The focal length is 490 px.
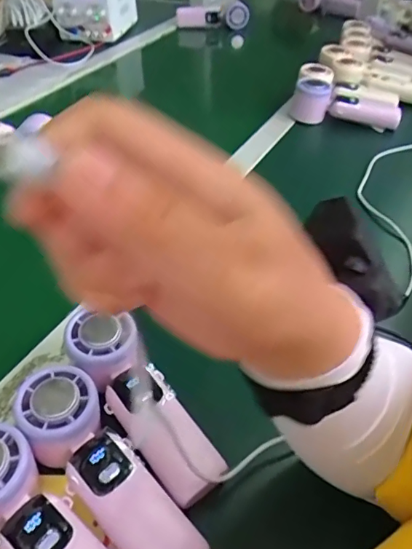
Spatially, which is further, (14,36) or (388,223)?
(14,36)

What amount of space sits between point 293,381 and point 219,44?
1.210m

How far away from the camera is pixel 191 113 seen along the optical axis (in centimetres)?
146.2

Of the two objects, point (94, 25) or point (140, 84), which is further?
point (140, 84)

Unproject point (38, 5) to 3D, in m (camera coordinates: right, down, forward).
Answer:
(-0.353, -0.569, 1.018)

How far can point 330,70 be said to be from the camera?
817 mm

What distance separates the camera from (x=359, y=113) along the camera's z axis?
0.726 meters

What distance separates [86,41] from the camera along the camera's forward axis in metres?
1.090

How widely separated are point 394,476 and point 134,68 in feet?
4.016

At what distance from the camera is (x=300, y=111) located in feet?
2.563

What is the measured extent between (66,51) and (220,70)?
1.357ft

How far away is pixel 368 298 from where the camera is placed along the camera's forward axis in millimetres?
225

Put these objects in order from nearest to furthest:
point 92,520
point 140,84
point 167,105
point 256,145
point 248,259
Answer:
point 248,259, point 92,520, point 256,145, point 140,84, point 167,105

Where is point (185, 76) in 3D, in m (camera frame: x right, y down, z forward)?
(-0.058, -0.555, 1.344)

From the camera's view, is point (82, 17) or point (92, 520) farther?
point (82, 17)

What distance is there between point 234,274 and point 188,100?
1.376 metres

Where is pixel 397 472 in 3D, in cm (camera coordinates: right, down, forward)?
(10.7, 11.0, 27.2)

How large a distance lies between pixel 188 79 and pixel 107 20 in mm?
334

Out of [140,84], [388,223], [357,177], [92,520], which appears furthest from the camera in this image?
[140,84]

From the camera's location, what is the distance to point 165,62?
4.249 feet

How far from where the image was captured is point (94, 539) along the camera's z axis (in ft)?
0.994

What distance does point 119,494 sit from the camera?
0.319 meters

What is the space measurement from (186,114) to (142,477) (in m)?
1.296
